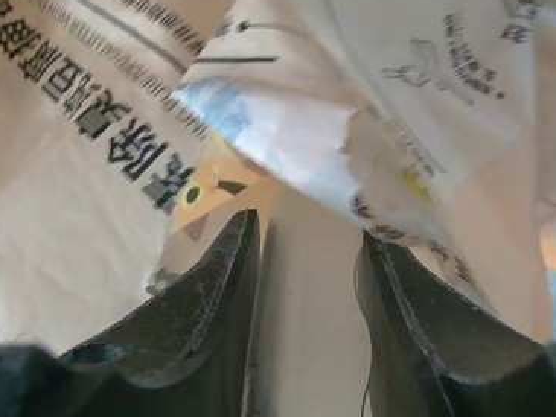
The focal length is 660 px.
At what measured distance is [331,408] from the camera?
118 millimetres

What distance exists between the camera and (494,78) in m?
0.151

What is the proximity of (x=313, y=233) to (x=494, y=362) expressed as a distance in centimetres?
6.9

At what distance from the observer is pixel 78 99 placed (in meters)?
0.173

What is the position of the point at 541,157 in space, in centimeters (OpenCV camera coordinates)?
(6.5, -1.2, 15.7)

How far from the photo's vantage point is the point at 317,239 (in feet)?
0.443

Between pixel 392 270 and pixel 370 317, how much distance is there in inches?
0.43

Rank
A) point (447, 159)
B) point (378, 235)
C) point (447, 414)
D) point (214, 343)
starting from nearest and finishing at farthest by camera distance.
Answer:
point (447, 414) < point (214, 343) < point (378, 235) < point (447, 159)

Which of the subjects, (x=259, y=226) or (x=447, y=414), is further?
(x=259, y=226)

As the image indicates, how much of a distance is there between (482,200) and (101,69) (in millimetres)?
102

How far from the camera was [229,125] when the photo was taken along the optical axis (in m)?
0.130

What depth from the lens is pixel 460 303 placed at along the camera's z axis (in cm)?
9.3

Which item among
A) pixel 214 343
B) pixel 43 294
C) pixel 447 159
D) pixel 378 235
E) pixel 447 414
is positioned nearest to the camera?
pixel 447 414

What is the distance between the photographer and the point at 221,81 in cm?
13.4

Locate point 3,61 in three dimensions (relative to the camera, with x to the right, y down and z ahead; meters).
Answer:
(-0.074, -0.040, 0.180)

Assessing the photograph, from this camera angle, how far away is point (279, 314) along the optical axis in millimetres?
128

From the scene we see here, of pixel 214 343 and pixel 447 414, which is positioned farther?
pixel 214 343

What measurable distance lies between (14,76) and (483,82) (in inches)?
4.83

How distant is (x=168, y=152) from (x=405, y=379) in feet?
0.337

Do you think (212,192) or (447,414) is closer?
(447,414)

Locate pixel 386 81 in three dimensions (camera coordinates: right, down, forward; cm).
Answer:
(2.4, -2.8, 14.1)

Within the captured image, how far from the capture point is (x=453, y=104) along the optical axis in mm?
146

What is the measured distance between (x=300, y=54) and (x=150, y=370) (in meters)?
0.082
